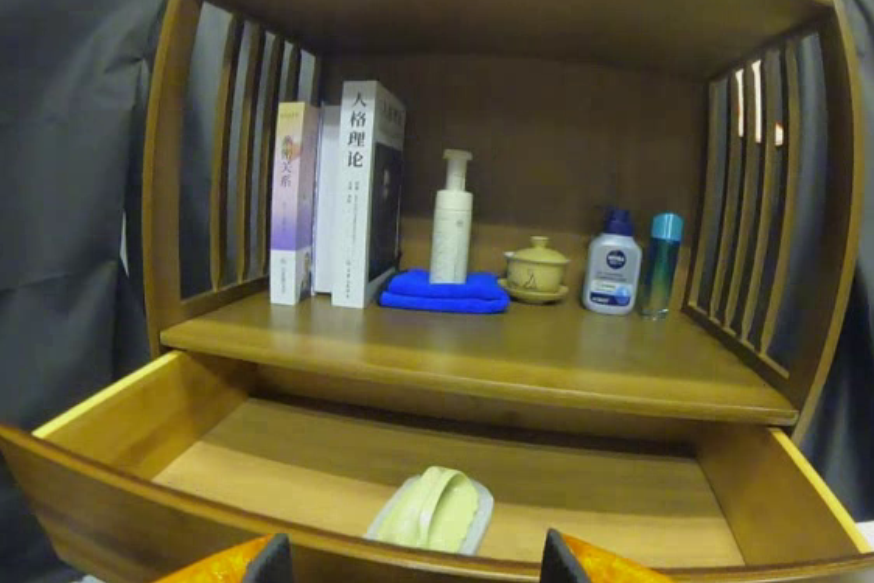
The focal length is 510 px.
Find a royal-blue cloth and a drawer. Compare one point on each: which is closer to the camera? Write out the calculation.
Royal-blue cloth: pixel (475, 296), depth ≈ 53.3 cm
Drawer: pixel (199, 459), depth ≈ 40.8 cm
Compare the depths: 40.8 < 53.3
Closer to the camera: drawer
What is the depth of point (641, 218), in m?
0.62
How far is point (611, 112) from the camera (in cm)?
58.0
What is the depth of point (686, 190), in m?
0.59
